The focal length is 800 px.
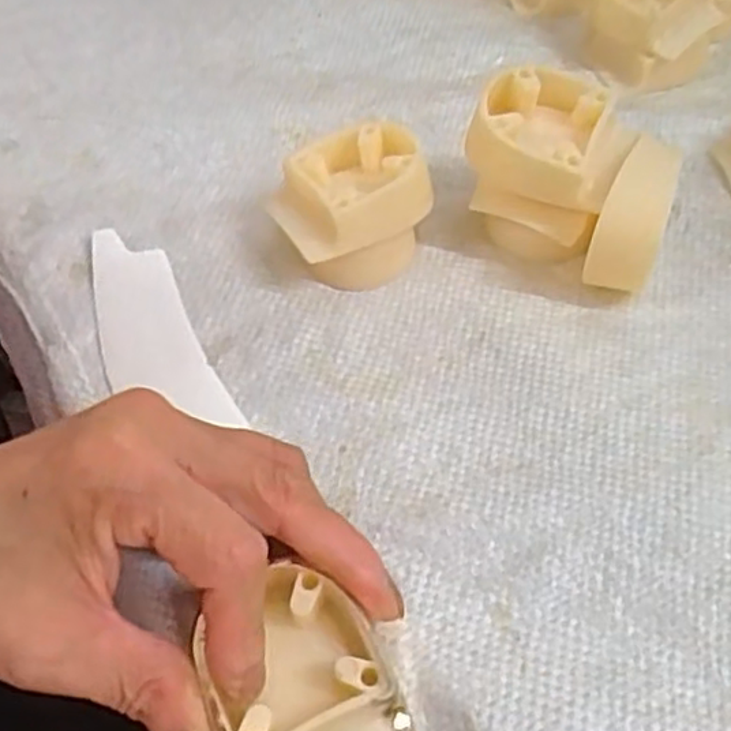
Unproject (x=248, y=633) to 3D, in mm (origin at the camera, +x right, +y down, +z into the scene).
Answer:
(-29, 67, 202)

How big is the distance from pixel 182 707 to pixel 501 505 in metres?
0.113

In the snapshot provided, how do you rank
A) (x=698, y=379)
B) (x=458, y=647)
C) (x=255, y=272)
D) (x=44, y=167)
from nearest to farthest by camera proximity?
(x=458, y=647) < (x=698, y=379) < (x=255, y=272) < (x=44, y=167)

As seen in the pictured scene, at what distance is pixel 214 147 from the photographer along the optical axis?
36.7cm

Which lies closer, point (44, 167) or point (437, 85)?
point (44, 167)

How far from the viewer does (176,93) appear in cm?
38.6

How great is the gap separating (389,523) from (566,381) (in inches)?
3.40

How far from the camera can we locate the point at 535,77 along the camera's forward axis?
11.76 inches

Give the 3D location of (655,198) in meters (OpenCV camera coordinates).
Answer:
(0.105, -0.061, 0.284)

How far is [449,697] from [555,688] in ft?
0.099

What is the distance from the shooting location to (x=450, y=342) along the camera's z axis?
30.2cm

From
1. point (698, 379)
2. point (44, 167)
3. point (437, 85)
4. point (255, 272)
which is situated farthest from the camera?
point (437, 85)

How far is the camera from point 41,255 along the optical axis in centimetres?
33.2

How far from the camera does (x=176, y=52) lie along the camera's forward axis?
0.414m

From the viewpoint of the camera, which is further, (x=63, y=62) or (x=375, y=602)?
(x=63, y=62)

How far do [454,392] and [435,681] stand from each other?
0.103m

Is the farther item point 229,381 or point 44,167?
point 44,167

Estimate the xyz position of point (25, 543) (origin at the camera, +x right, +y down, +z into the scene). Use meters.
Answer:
(-0.082, 0.043, 0.197)

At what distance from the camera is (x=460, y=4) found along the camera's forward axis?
0.448 metres

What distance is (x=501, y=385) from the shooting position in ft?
0.947

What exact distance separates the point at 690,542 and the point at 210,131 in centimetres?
26.8

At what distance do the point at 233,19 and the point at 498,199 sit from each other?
0.682ft

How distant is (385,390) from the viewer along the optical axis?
0.947 feet
